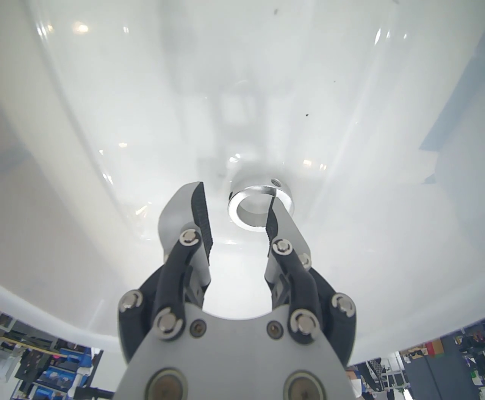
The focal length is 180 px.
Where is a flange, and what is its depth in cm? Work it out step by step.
Position in the image: (266, 186)
Edges: (228, 209), (291, 197)
Size in the image = √((291 − 228)² + (209 − 197)²) = 64 px
Actual size ≈ 4.7 cm
Depth = focal length × actual size / size in the image = 180 × 4.7 / 64 = 13.2 cm
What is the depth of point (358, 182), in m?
0.132
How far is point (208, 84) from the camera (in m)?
0.096
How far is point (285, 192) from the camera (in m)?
0.125
